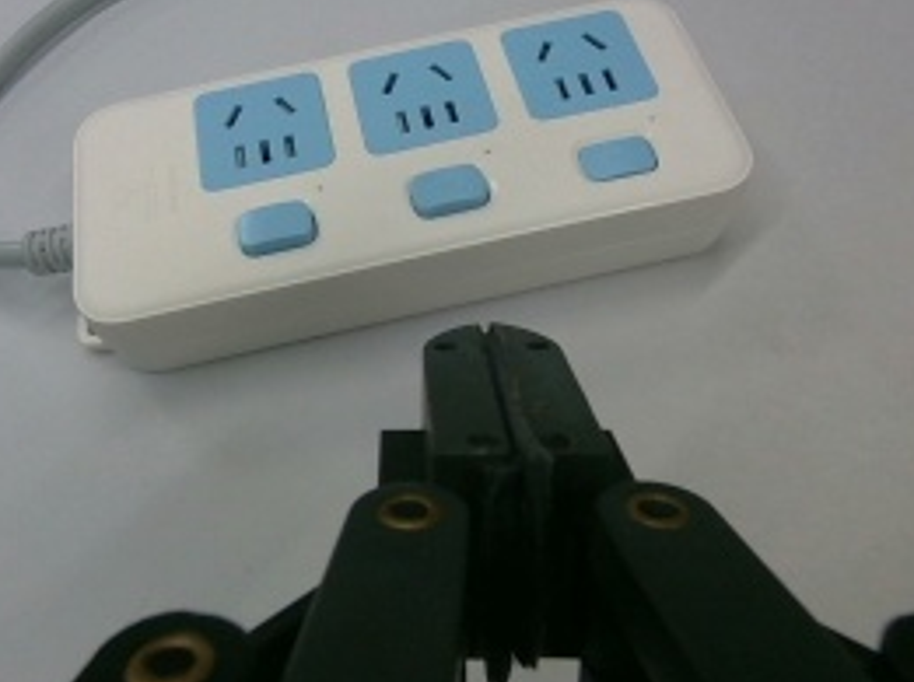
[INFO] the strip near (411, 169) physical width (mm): 73
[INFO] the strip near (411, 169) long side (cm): 16.6
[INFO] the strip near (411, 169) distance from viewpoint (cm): 18.8
